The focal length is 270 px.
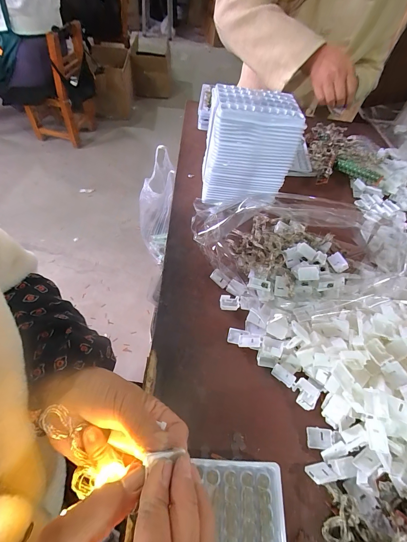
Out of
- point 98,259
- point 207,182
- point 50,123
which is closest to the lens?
point 207,182

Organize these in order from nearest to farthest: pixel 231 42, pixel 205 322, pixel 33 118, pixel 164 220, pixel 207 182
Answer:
pixel 205 322, pixel 207 182, pixel 231 42, pixel 164 220, pixel 33 118

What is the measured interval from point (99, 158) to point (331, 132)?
140.9 centimetres

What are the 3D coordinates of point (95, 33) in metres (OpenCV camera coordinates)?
(-0.773, -1.702, 1.901)

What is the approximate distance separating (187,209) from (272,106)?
20.0cm

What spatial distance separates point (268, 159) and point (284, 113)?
0.216 ft

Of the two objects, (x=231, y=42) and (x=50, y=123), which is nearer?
(x=231, y=42)

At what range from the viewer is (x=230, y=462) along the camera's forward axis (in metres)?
0.259

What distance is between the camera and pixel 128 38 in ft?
6.638

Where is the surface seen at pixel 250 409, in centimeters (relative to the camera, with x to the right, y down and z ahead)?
(5.4, 16.0, 30.7)

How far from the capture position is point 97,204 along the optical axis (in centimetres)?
143.8

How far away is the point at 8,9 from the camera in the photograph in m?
1.183

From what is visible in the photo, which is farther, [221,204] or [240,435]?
[221,204]

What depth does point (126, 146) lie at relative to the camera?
1.640 m

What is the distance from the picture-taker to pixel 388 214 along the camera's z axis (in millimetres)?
535

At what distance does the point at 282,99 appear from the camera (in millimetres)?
392

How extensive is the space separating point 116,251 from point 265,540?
3.995ft

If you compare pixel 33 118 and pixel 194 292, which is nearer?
pixel 194 292

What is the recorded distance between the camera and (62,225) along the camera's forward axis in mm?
1330

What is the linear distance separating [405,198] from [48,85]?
1673 millimetres

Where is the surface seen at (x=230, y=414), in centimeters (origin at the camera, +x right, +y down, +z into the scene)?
(3.0, 16.3, 30.3)

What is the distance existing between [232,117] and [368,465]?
43.8cm

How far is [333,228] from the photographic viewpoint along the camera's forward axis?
468mm
